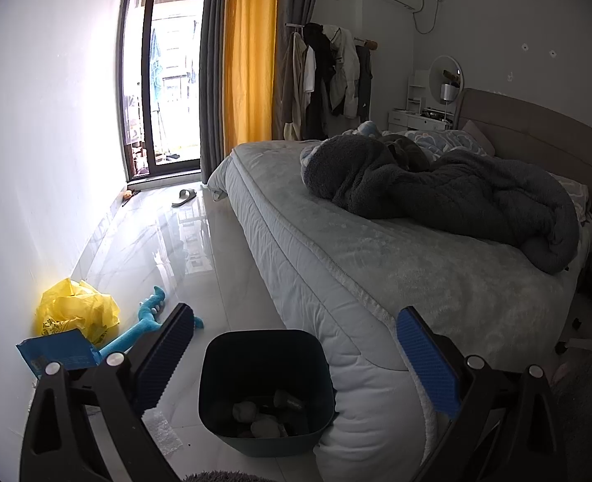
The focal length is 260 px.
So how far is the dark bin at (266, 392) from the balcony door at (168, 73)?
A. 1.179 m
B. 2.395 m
B. 2.395 m
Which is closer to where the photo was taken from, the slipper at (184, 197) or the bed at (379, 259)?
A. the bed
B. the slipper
A. the bed
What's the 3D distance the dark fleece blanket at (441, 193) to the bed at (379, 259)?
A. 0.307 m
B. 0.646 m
A. 0.307 m
